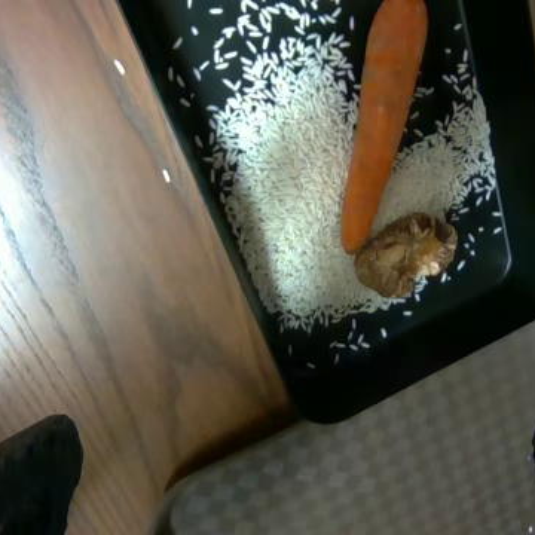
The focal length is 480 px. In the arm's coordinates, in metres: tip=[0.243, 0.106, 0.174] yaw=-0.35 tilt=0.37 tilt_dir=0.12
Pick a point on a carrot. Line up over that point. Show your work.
Carrot: pixel (400, 24)
Going straight down, the gripper lands at: (197, 237)
Gap right in the picture ≈ 0.100 m
Gap up in the picture ≈ 0.108 m
Picture right, in the arm's axes = (cos(yaw), sin(yaw)) = (cos(-0.35), sin(-0.35)) = (0.939, -0.343)
Picture up, in the arm's axes = (-sin(yaw), cos(yaw)) = (0.343, 0.939)
Move = gap right · picture right + gap up · picture up = 0.100 · (0.939, -0.343) + 0.108 · (0.343, 0.939) = (0.131, 0.067) m
Target = tip + move = (0.243, 0.106) + (0.131, 0.067) = (0.374, 0.173) m
Length of the move = √(0.131² + 0.067²) = 0.147 m
Lined up before moving (within 0.02 m)? 0.147 ≥ 0.02, so no
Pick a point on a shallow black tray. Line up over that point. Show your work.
Shallow black tray: pixel (495, 296)
Going straight down, the gripper lands at: (197, 237)
Gap right in the picture ≈ 0.195 m
Gap up in the picture ≈ -0.051 m
Picture right, in the arm's axes = (cos(yaw), sin(yaw)) = (cos(-0.35), sin(-0.35)) = (0.939, -0.343)
Picture up, in the arm's axes = (-sin(yaw), cos(yaw)) = (0.343, 0.939)
Move = gap right · picture right + gap up · picture up = 0.195 · (0.939, -0.343) + (-0.051) · (0.343, 0.939) = (0.166, -0.115) m
Target = tip + move = (0.243, 0.106) + (0.166, -0.115) = (0.409, -0.009) m
Length of the move = √(0.166² + (-0.115)²) = 0.202 m
Lined up before moving (within 0.02 m)? 0.202 ≥ 0.02, so no
